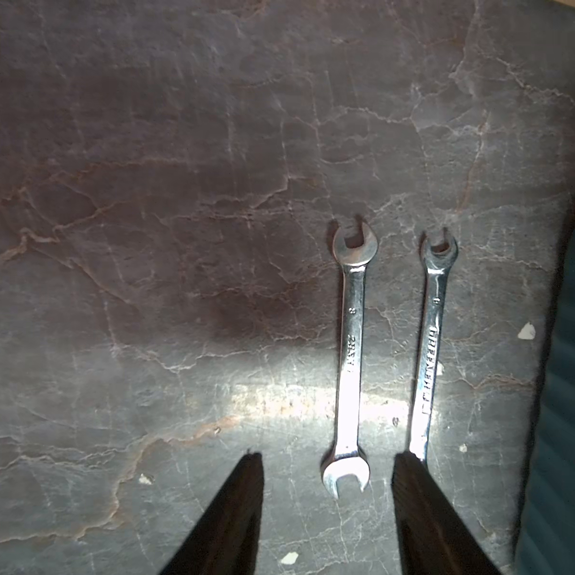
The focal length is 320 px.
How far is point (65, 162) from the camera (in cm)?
12.6
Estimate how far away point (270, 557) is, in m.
0.162
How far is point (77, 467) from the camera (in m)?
0.144
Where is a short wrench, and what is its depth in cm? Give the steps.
Pixel: (352, 358)
Edges: (345, 476), (353, 242)
Apparent span = √((353 − 345)² + (476 − 242)²) = 234 px
Physical span ≈ 10.4 cm
Depth = focal length × physical span ÷ apparent span = 320 × 10.4 ÷ 234 = 14.2 cm
